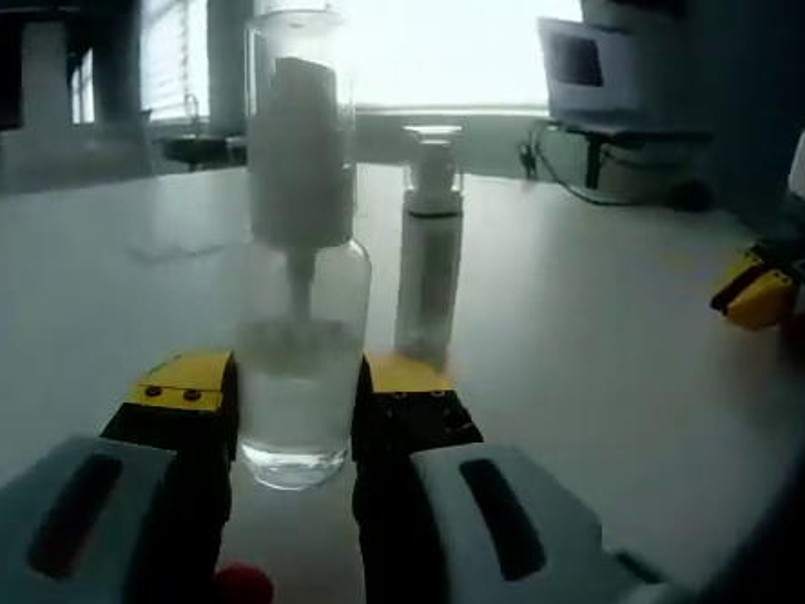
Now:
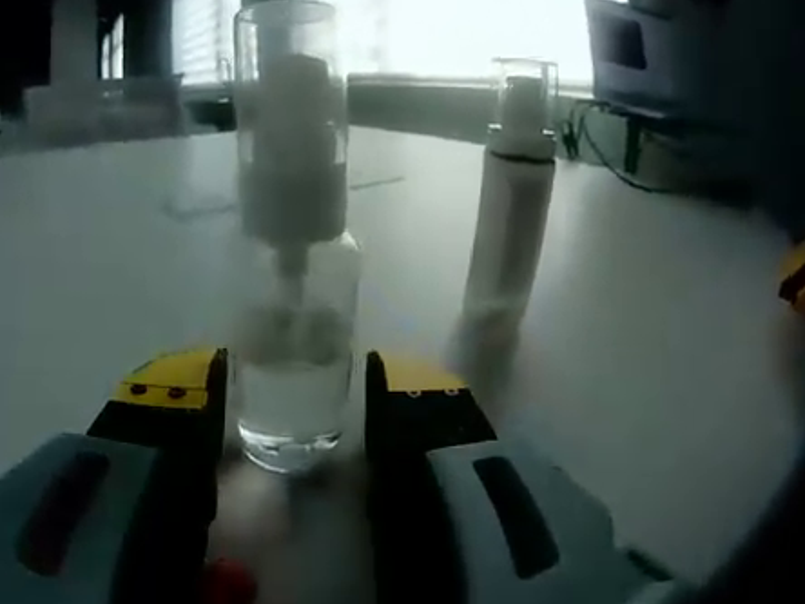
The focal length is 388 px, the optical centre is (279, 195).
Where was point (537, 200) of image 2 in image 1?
[449, 248]
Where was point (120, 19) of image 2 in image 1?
[89, 54]
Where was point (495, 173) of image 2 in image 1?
[411, 228]
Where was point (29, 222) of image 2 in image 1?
[16, 270]
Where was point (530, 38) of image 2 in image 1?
[489, 62]
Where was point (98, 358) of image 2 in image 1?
[90, 390]
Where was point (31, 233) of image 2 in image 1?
[19, 281]
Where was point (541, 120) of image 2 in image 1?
[449, 179]
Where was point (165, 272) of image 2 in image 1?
[141, 316]
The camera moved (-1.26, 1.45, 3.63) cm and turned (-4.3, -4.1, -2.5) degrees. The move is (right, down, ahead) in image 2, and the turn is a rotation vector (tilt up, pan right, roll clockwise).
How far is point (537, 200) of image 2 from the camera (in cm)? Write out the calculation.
Match in image 1: (449, 248)
Lens distortion: too large to triangulate
Estimated depth ≈ 13.5 cm
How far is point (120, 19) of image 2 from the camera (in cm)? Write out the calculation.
Match in image 1: (89, 54)
Lens distortion: too large to triangulate
Estimated depth ≈ 407.2 cm
